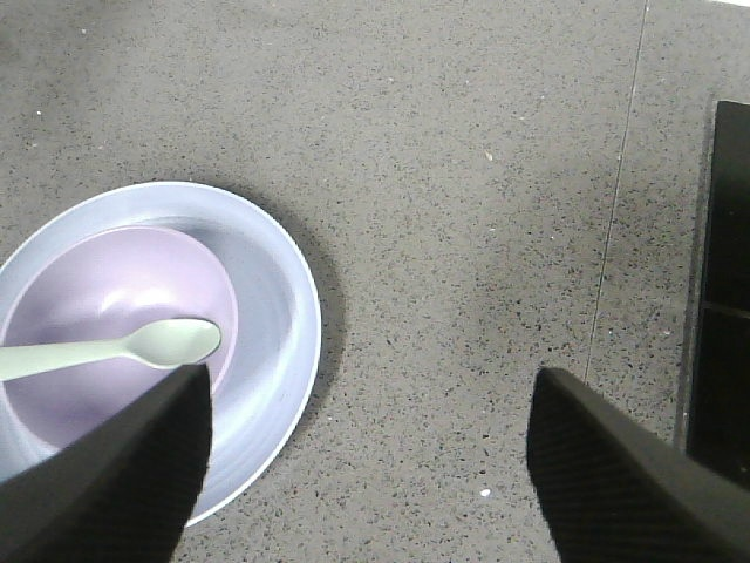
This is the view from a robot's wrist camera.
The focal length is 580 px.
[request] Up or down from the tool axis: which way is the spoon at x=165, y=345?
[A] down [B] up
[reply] [A] down
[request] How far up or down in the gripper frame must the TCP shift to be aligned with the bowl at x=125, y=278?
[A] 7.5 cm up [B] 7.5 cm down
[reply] [B] 7.5 cm down
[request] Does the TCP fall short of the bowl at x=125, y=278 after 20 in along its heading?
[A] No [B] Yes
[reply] [A] No
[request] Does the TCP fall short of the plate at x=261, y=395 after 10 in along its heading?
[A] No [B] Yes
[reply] [A] No
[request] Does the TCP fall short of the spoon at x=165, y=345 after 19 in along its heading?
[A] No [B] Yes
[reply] [A] No
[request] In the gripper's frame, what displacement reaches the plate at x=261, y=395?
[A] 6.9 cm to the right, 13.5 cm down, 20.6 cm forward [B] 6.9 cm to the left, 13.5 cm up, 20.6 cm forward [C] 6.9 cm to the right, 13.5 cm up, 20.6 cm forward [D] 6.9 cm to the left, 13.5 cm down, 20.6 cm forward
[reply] [D] 6.9 cm to the left, 13.5 cm down, 20.6 cm forward
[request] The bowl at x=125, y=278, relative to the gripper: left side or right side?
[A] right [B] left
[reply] [B] left
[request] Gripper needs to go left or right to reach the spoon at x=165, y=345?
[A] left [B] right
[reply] [A] left
